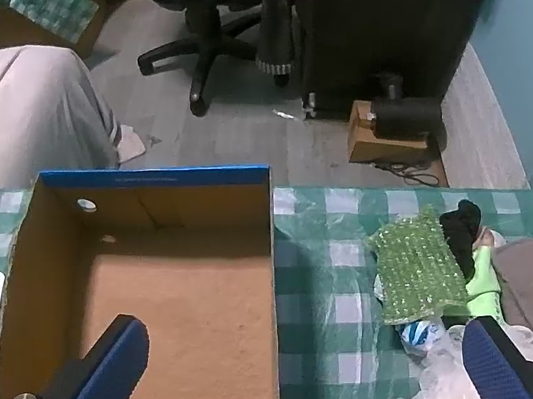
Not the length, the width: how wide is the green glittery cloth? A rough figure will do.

71 millimeters.

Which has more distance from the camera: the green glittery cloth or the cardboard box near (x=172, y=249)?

The cardboard box.

